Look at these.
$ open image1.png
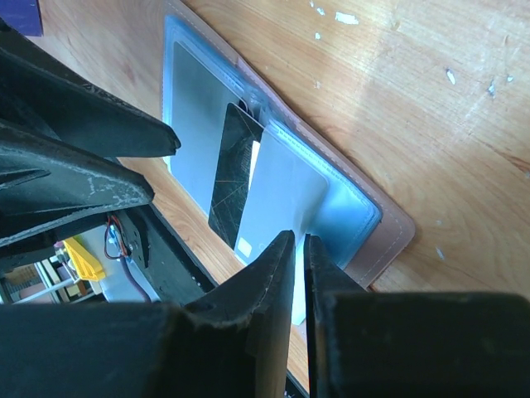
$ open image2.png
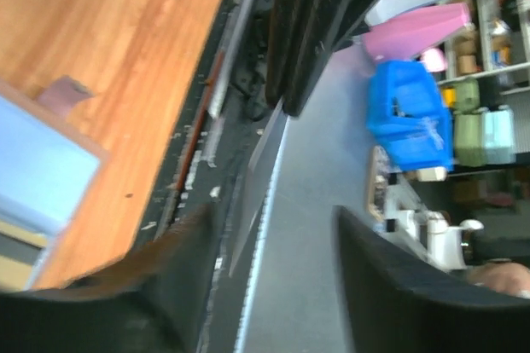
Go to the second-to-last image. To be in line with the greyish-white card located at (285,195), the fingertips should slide 0.6 cm to the left.
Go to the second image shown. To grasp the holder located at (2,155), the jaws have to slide left.
